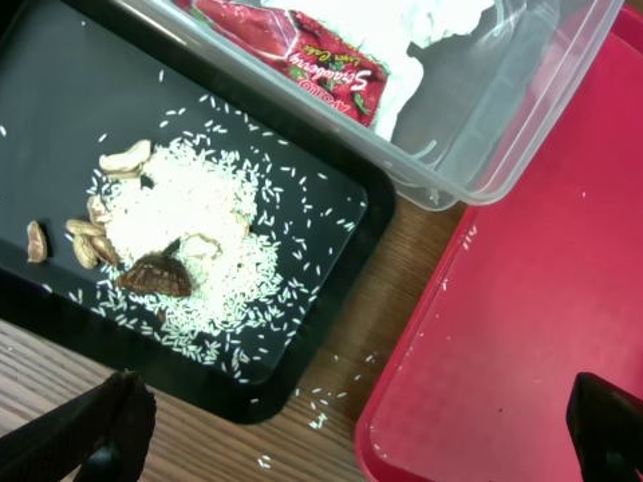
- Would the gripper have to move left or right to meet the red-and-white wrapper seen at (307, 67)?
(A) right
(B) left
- B
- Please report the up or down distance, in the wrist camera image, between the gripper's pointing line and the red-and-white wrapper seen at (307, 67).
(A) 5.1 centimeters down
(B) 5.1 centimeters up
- B
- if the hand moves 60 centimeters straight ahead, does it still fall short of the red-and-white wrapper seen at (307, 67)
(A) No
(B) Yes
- A
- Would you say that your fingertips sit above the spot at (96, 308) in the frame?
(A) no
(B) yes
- A
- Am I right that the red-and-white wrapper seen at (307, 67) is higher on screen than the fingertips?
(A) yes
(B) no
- A
